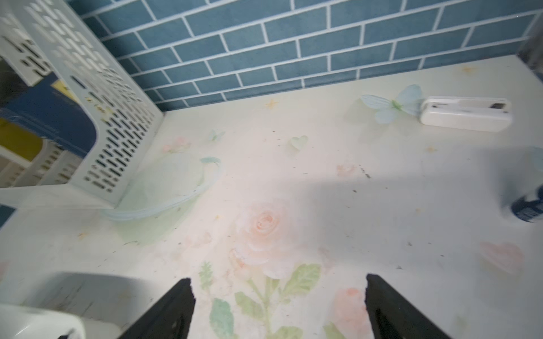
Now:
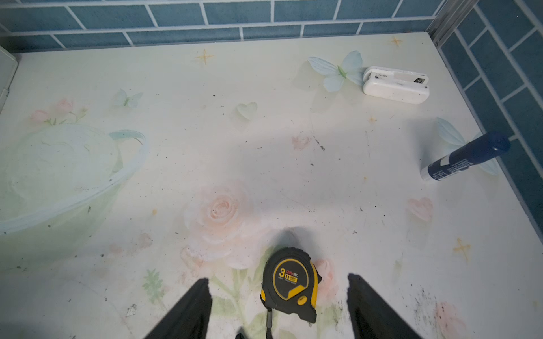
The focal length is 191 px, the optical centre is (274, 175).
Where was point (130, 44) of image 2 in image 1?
[224, 100]
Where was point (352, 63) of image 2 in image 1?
[409, 96]
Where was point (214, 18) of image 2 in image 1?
[282, 75]
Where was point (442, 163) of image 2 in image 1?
[528, 198]
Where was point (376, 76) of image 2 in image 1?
[434, 106]
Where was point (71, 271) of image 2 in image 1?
[160, 250]
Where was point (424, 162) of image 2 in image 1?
[506, 199]
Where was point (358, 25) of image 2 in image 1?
[419, 60]
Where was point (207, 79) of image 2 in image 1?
[270, 119]
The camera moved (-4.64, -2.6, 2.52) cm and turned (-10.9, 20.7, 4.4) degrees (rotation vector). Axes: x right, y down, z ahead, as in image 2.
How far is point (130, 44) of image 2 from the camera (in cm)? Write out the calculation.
In image 1: (224, 100)
Lens distortion: small, but non-square pixels can throw off triangulation
Depth by eye ≈ 38.3 cm
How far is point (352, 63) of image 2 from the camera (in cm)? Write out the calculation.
In image 1: (409, 96)
Lens distortion: small, but non-square pixels can throw off triangulation
Depth by eye ≈ 36.8 cm
